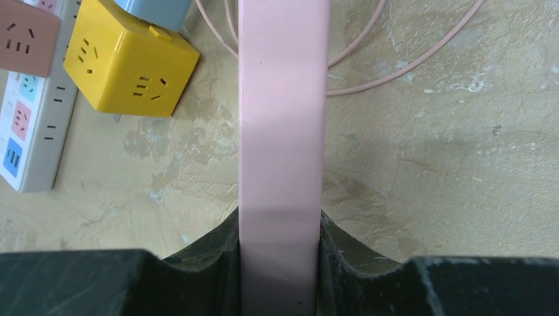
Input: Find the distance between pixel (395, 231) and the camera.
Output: 157 mm.
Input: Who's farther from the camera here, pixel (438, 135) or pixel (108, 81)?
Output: Pixel (108, 81).
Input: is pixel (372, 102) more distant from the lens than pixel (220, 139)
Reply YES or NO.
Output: NO.
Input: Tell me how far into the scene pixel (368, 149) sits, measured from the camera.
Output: 164 mm.
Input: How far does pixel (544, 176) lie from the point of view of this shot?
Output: 128 mm.
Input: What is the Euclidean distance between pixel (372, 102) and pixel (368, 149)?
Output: 27 mm.
